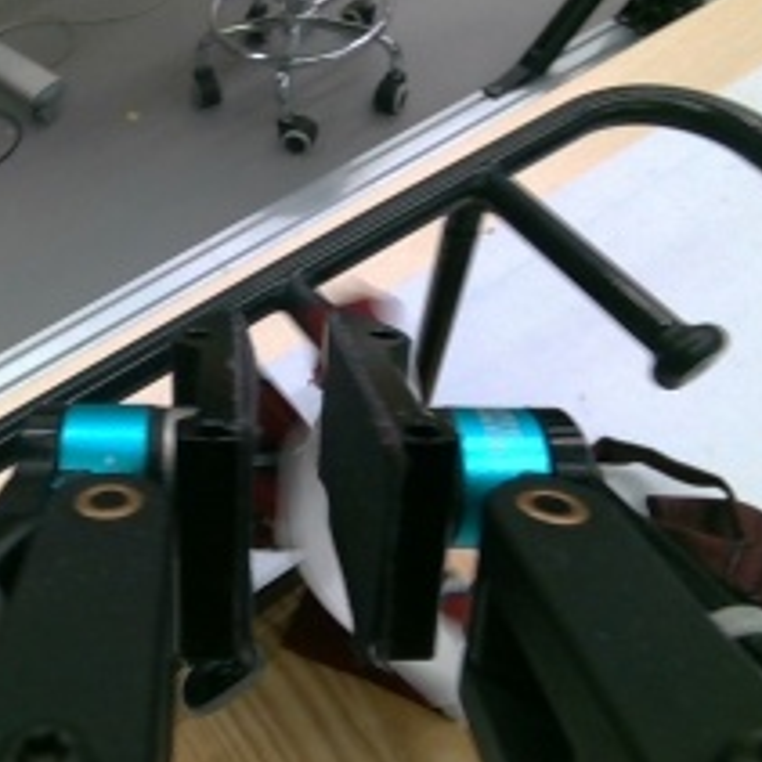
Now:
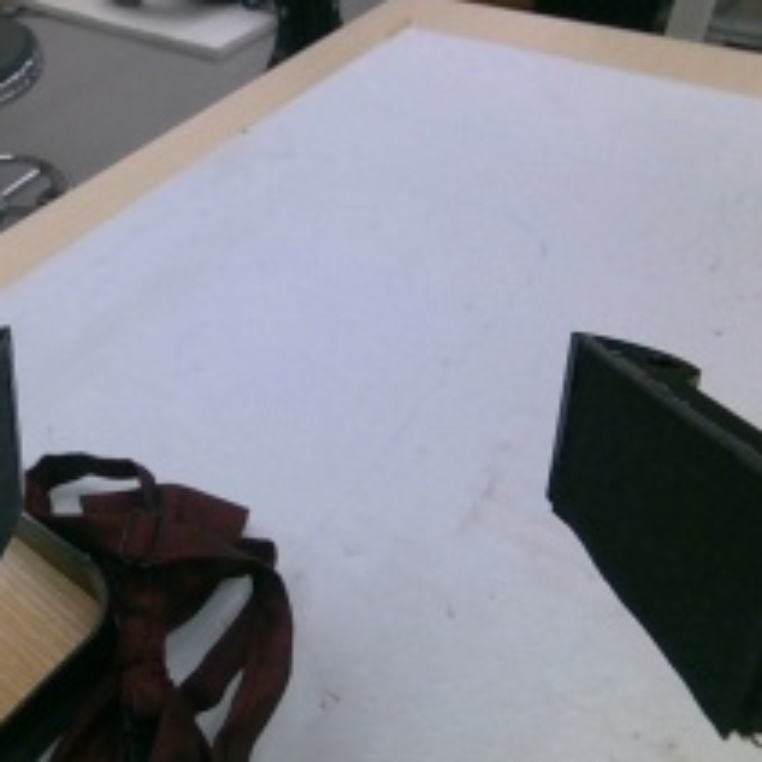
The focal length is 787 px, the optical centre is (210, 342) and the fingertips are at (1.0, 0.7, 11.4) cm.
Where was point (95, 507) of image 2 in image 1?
[661, 510]
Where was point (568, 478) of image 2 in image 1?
out of view
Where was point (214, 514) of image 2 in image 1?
out of view
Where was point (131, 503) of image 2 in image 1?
[710, 519]
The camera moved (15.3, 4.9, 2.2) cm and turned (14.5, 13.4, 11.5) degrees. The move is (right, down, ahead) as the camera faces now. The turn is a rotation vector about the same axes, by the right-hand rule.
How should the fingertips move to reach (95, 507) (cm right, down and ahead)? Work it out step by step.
Same point in image 1: (661, 510)
Lens distortion: small
Without the rotation = (661, 510) rotated by (-14.5, -13.4, -11.5) degrees = (507, 628)
Disparity in x = 507 − 95 = 412 px
Pixels from centre = 507 − 210 = 297 px
Depth = (focal length × move right − pixels from centre × move ahead) ÷ disparity = (787 × 15.3 − 297 × 2.2) ÷ 412 = (12041.1 − 653.4) ÷ 412 = 11387.7 ÷ 412 = 27.6 cm
Right of the camera = (x − centre x) × depth ÷ focal length = (95 − 210) × 27.6 ÷ 787 = -4.0 cm
Down from the camera = (y − centre y) × depth ÷ focal length = (507 − 342) × 27.6 ÷ 787 = 5.8 cm
From the fingertips = (right, down, depth) − fingertips = (-4.0, 5.8, 27.6) − (1.0, 0.7, 11.4) = (-5.0, 5.1, 16.2) cm
Would closing now pinch that exact spot? no
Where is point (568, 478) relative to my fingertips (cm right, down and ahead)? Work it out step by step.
Same point in image 1: out of view, so can't triangulate
Depth by eye ≈ 10.4 cm
Right of the camera = (x − centre x) × depth ÷ focal length = (568 − 210) × 10.4 ÷ 787 = 4.7 cm
Down from the camera = (y − centre y) × depth ÷ focal length = (478 − 342) × 10.4 ÷ 787 = 1.8 cm
From the fingertips = (right, down, depth) − fingertips = (4.7, 1.8, 10.4) − (1.0, 0.7, 11.4) = (3.7, 1.1, -1.0) cm
Would closing now pinch that exact spot? maybe
